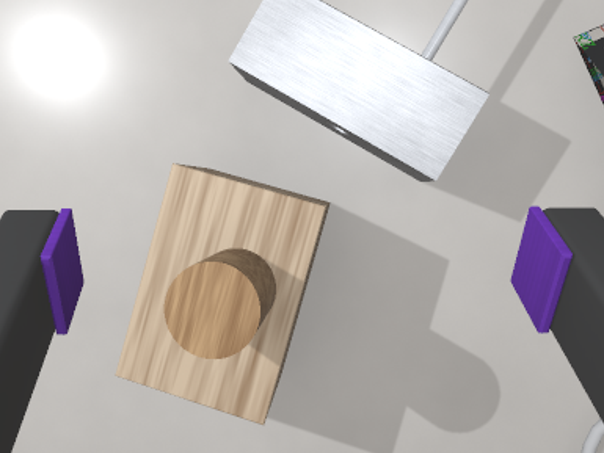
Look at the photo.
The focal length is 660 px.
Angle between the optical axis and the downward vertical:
5°
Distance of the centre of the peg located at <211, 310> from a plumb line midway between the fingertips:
4.8 centimetres
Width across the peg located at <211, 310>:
3.4 centimetres
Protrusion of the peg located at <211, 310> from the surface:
5.2 centimetres
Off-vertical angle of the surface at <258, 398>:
90°
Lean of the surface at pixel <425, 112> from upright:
90°
